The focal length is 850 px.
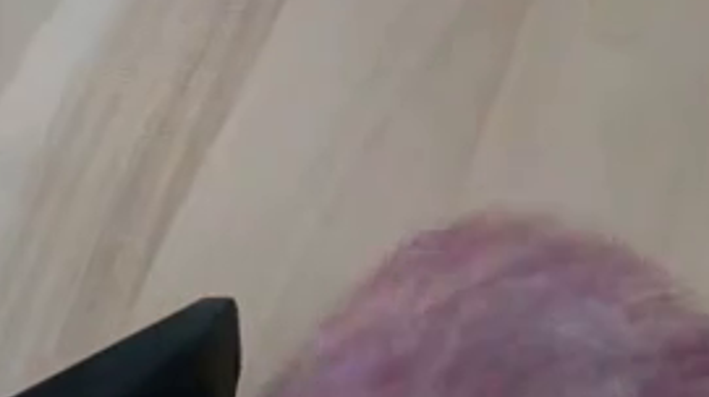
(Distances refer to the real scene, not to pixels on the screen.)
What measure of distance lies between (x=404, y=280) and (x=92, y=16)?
0.294 feet

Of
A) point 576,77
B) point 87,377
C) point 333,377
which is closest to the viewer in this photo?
point 87,377

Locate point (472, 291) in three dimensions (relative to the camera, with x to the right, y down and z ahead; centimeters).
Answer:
(1.8, 1.4, 12.8)

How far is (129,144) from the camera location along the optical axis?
6.43 inches

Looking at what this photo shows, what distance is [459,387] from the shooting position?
0.391ft

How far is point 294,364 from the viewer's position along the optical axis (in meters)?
0.139

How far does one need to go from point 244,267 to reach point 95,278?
2.7 cm

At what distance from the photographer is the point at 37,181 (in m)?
0.164

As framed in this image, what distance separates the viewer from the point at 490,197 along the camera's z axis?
5.70 inches

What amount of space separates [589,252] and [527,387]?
0.029 meters

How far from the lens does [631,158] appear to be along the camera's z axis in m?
0.142

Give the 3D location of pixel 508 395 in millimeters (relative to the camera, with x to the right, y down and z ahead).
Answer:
(22, 27, 117)

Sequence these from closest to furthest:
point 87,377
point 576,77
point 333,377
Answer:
point 87,377, point 333,377, point 576,77

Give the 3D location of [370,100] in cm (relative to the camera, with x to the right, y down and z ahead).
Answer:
(0.3, -1.8, 15.7)

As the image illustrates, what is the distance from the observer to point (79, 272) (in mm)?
155

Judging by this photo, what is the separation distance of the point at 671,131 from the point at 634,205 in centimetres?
1.6

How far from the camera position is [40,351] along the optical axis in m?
0.150

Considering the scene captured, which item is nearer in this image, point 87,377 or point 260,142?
point 87,377

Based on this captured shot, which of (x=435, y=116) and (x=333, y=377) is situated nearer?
(x=333, y=377)

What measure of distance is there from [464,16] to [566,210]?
4.4 centimetres

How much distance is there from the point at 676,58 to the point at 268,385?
0.091 metres

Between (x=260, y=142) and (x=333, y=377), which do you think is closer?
(x=333, y=377)

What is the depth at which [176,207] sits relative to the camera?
0.156 meters
